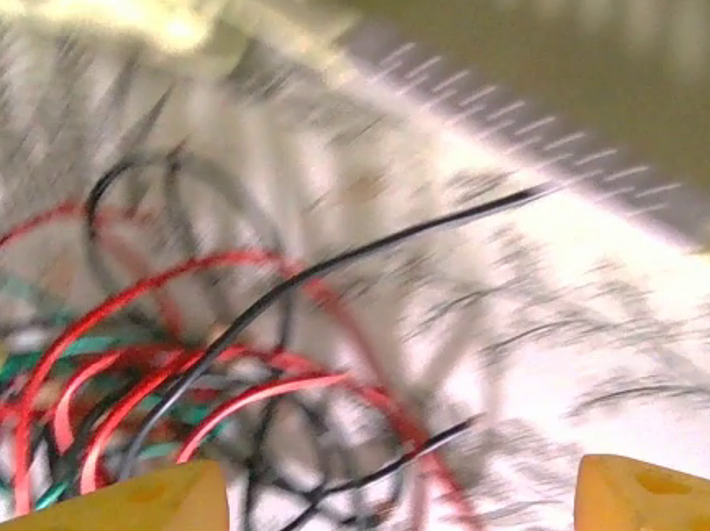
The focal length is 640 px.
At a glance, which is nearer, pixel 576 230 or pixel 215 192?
pixel 576 230

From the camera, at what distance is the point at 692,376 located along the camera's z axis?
181mm

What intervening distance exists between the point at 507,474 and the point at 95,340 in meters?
0.143

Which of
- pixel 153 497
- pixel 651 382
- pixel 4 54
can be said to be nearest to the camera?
pixel 153 497

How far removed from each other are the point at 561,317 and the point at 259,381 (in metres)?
0.099

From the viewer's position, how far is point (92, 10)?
25.2cm

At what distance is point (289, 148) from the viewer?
0.733 ft

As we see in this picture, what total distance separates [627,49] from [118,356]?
19.0cm

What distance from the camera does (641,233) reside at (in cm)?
18.9

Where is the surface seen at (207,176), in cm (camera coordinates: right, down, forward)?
(-5.2, -3.2, 23.0)

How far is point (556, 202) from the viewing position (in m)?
0.197

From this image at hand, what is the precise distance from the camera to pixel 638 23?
19.2 cm

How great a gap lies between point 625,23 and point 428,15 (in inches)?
2.49

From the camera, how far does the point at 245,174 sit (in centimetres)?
22.7

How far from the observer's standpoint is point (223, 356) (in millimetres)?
215

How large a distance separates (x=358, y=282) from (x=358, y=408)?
0.132 feet

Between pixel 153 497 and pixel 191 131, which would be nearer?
pixel 153 497

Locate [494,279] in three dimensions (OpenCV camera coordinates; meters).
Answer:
(0.044, 0.004, 0.199)

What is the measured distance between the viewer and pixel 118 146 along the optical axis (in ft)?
0.793

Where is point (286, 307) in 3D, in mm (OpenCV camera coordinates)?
(-23, 14, 216)

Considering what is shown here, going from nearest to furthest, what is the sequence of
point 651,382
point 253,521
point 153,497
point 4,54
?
1. point 153,497
2. point 651,382
3. point 253,521
4. point 4,54

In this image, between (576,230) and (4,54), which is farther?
(4,54)

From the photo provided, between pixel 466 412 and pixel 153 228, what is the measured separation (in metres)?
0.127
